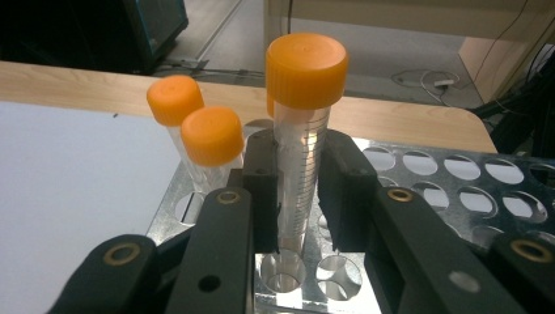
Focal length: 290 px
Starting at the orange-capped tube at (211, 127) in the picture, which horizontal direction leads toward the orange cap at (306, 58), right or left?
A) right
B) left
A
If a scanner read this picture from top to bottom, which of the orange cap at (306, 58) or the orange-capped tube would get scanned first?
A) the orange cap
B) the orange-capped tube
A
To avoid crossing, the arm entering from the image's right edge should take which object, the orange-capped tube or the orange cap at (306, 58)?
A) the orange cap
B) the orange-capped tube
A
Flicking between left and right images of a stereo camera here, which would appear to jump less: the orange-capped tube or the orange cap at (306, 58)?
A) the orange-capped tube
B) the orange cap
A
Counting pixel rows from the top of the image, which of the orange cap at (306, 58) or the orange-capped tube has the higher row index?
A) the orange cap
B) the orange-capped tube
B
